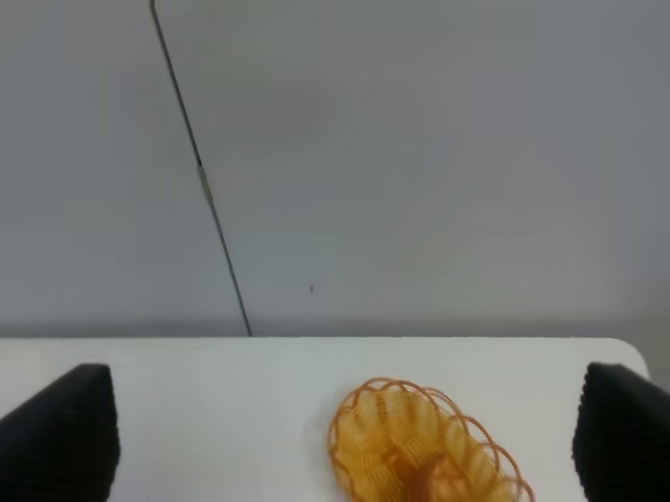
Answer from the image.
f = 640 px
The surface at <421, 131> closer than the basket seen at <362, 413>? yes
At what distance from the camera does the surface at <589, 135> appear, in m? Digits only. 0.456
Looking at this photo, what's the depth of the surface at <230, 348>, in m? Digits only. 0.664
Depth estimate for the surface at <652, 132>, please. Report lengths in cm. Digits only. 45.2
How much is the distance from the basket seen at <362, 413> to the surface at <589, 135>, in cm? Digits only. 29.0
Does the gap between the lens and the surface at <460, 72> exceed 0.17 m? yes
